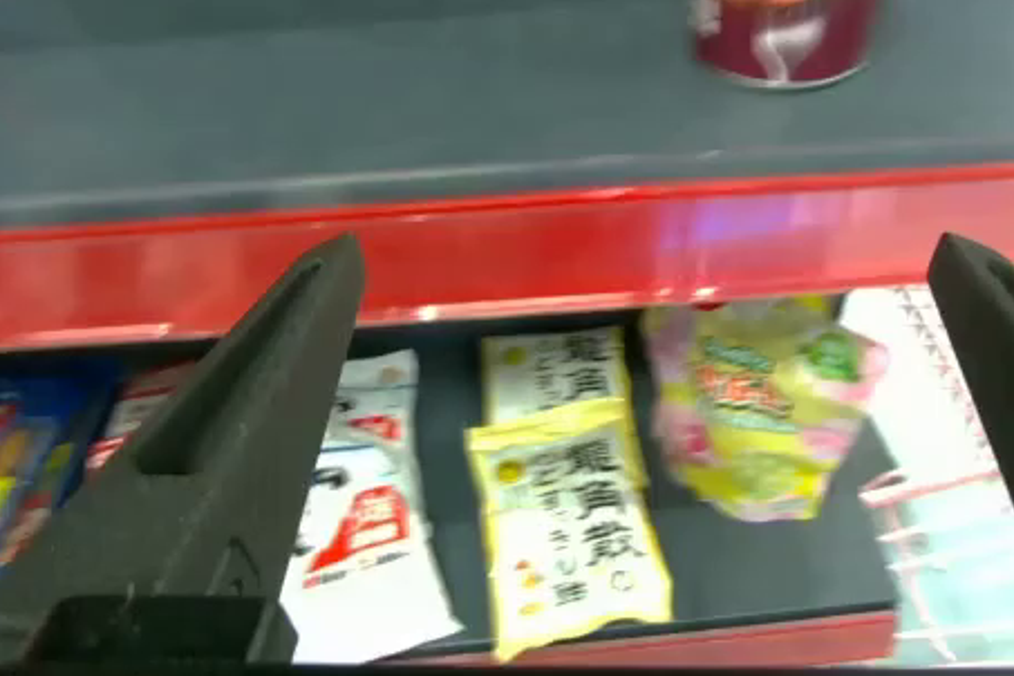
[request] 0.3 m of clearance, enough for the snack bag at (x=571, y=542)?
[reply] yep
